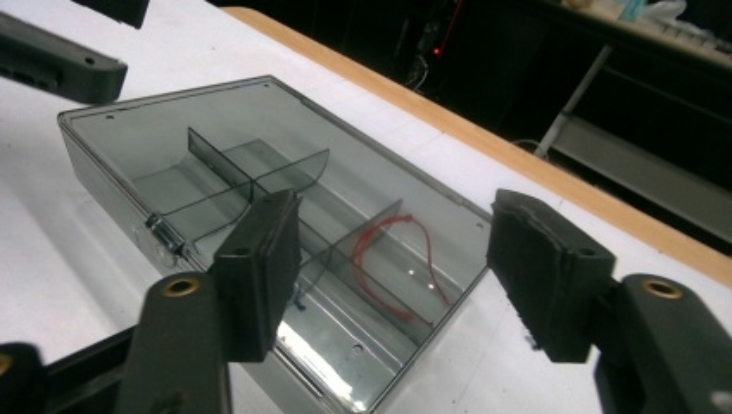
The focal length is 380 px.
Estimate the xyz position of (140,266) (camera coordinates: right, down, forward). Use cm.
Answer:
(-10.4, 2.8, 17.2)

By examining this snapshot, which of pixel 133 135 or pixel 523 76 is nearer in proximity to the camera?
pixel 133 135

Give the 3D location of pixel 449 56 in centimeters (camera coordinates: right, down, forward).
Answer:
(42.5, -76.0, 188.6)

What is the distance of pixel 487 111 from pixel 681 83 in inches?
25.42

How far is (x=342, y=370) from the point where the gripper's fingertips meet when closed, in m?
0.080

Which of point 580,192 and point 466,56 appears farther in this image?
point 466,56

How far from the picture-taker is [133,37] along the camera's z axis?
0.350 metres

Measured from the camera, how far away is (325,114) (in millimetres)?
230

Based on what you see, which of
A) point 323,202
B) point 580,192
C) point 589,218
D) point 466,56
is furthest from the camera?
point 466,56

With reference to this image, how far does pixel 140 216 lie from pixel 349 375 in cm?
10.5

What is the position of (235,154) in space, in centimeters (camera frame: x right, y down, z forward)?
(-8.6, -3.5, 24.8)

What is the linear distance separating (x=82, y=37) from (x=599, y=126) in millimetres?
1559

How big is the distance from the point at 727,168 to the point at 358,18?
1.365 metres

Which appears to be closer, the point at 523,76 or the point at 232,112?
the point at 232,112

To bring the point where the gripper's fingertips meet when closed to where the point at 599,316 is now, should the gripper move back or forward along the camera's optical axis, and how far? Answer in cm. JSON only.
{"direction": "back", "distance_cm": 4.2}

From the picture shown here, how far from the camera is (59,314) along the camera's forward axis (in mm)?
147

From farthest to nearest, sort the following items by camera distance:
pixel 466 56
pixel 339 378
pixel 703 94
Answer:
pixel 466 56 → pixel 703 94 → pixel 339 378

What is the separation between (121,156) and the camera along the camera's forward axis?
0.632 feet

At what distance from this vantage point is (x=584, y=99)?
137.8 cm

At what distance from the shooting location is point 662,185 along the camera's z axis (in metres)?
1.365

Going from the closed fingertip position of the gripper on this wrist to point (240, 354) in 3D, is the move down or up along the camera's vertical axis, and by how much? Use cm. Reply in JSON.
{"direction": "down", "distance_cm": 2.2}

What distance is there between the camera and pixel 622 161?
1.404 meters

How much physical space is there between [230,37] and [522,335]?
400 millimetres

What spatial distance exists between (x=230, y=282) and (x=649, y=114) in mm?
1632

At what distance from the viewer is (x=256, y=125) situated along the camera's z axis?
0.256 meters

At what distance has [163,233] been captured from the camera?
0.133 meters

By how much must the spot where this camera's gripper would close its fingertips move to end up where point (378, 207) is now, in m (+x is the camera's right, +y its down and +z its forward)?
(-0.001, -0.006, 0.119)
